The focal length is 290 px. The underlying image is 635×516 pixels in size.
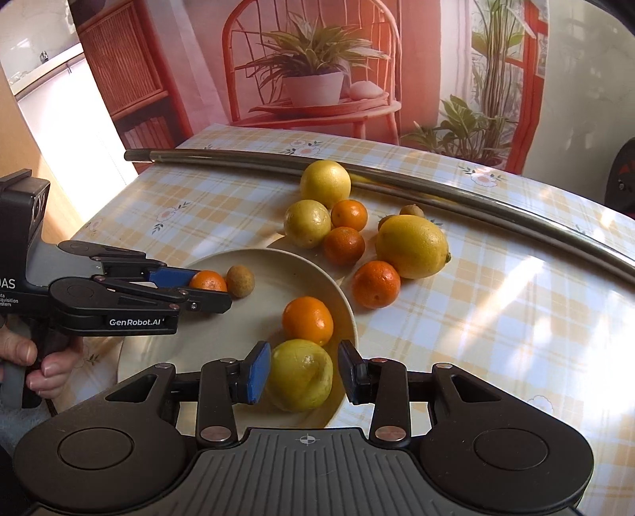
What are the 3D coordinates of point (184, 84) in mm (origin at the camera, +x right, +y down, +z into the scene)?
(-282, -456, 549)

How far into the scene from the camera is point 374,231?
0.301 metres

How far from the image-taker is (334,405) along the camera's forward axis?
173 millimetres

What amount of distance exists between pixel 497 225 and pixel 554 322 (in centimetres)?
12.4

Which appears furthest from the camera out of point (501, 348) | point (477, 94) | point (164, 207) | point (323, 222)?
point (477, 94)

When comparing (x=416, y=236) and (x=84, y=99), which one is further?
(x=84, y=99)

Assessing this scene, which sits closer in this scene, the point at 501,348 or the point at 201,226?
the point at 501,348

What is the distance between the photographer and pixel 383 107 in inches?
25.29

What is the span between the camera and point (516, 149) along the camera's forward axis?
706 mm

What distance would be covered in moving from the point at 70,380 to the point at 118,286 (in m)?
0.182

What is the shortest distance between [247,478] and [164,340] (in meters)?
0.234

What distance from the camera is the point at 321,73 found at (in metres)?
0.562

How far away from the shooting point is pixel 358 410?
0.630 ft

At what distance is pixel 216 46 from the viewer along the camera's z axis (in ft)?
1.609

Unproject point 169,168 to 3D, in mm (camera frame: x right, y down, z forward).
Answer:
(-253, -205, 490)

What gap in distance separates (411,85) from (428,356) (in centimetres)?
69.1

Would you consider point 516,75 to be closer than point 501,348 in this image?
No

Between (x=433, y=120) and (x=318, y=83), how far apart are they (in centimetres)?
33.5

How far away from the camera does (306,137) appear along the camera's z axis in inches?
18.83

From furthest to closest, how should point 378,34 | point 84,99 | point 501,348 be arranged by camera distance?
point 84,99
point 378,34
point 501,348

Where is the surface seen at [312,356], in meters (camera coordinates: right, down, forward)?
(0.005, 0.048, 0.176)

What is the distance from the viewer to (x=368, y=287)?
0.225 m

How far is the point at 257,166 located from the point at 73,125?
1045 mm
